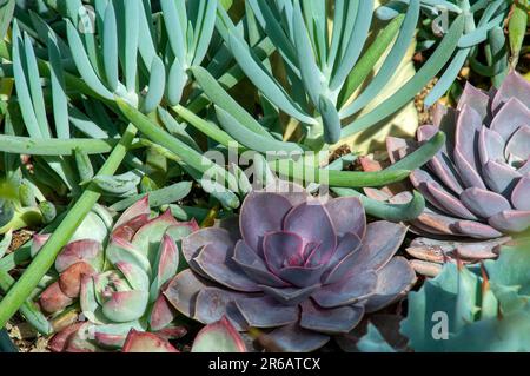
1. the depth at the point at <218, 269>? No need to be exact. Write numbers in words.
Seventy-two centimetres.
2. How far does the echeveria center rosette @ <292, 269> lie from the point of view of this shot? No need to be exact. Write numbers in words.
Sixty-nine centimetres.
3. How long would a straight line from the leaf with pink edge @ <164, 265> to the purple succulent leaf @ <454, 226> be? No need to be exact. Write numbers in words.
Eighteen centimetres.
